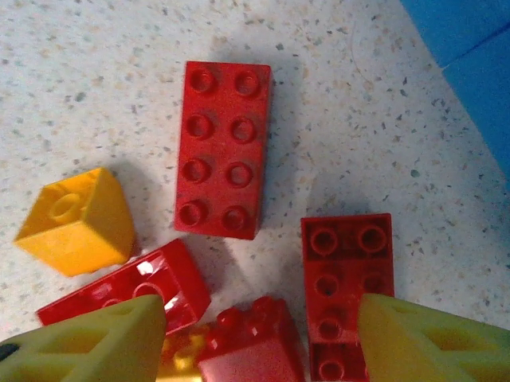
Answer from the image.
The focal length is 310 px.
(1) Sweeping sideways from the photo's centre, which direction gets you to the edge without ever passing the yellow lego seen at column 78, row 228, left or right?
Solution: right
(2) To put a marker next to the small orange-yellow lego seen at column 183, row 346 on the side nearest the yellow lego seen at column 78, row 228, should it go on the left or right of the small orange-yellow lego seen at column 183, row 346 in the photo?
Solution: left
